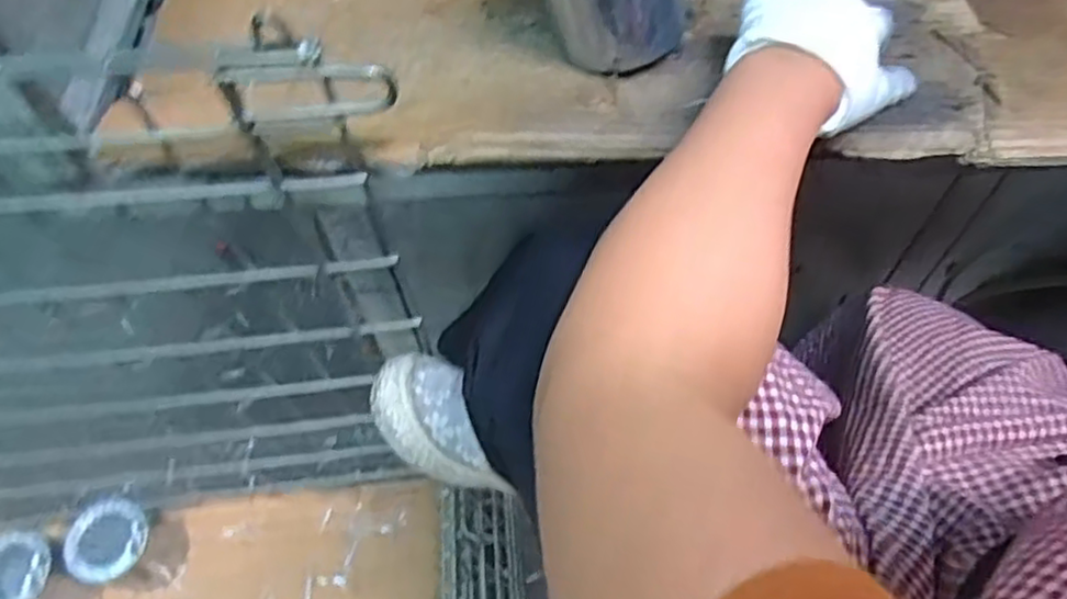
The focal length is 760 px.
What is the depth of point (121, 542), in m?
0.857
